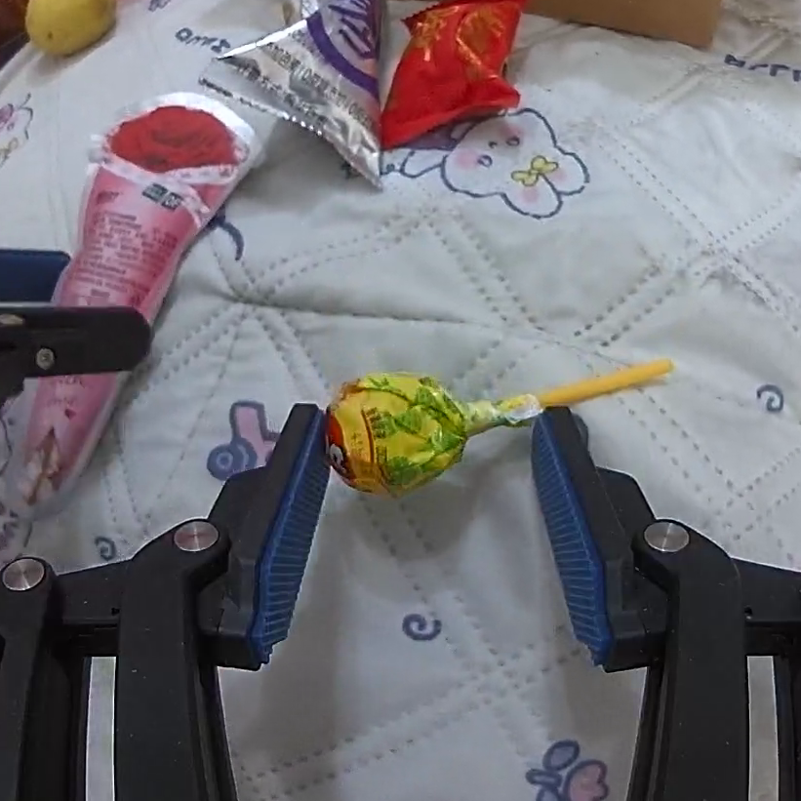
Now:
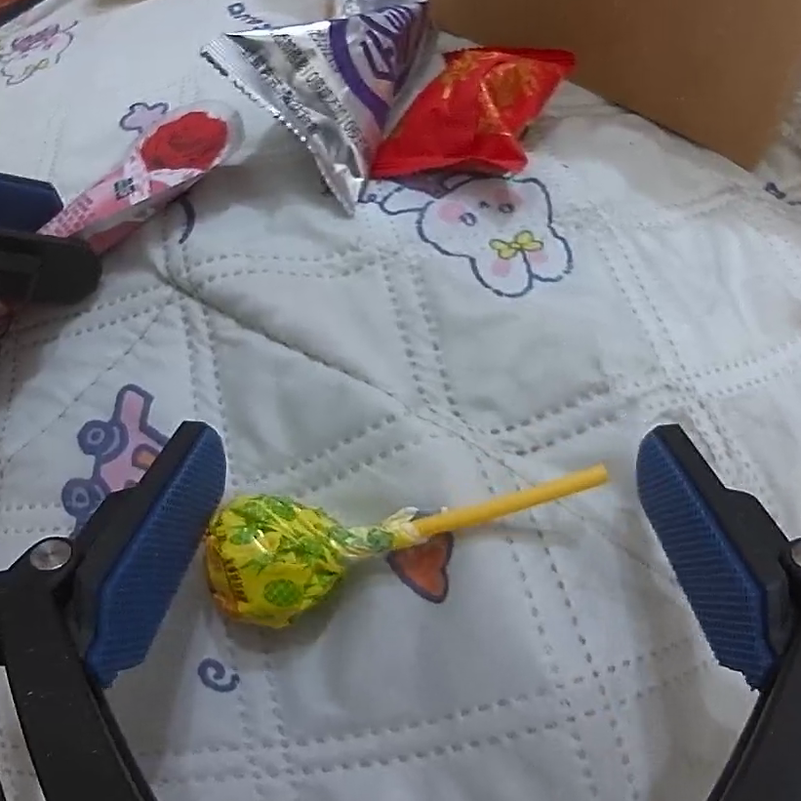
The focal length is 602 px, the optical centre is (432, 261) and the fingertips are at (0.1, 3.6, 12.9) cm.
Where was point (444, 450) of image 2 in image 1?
[549, 357]
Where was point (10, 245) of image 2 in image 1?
[58, 321]
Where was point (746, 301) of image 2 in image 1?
[743, 164]
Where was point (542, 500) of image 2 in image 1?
[643, 376]
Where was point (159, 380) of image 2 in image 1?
[262, 387]
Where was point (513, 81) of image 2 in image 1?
[481, 27]
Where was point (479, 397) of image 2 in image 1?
[556, 308]
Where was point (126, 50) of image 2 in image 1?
[93, 105]
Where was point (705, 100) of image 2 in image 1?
out of view
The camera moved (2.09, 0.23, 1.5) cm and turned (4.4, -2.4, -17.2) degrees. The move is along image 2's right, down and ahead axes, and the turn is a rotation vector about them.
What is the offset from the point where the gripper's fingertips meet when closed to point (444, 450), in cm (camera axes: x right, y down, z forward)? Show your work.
In image 1: (549, 357)
Lens distortion: small
Corrected for the turn = (549, 357) rotated by (-4.4, 2.4, 17.2) degrees = (536, 441)
Shift in x = 536 − 444 = 92 px
Pixels from centre = 536 − 432 = 104 px
Depth = (focal length × move right − pixels from centre × move ahead) ÷ shift = (602 × 2.09 − 104 × 1.5) ÷ 92 = (1258.18 − 156) ÷ 92 = 1102.18 ÷ 92 = 12.0 cm
Right of the camera = (x − centre x) × depth ÷ focal length = (444 − 432) × 12.0 ÷ 602 = 0.2 cm
Down from the camera = (y − centre y) × depth ÷ focal length = (450 − 261) × 12.0 ÷ 602 = 3.8 cm
From the fingertips = (right, down, depth) − fingertips = (0.2, 3.8, 12.0) − (0.1, 3.6, 12.9) = (0.1, 0.2, -0.9) cm
Between the fingers? yes
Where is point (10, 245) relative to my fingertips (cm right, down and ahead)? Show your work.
In image 1: (58, 321)
Lens distortion: too large to triangulate
Estimated depth ≈ 12.4 cm
Right of the camera ≈ -10.6 cm
Down from the camera ≈ -0.4 cm
From the fingertips = (right, down, depth) − fingertips = (-10.6, -0.4, 12.4) − (0.1, 3.6, 12.9) = (-10.7, -4.0, -0.5) cm
Between the fingers? no
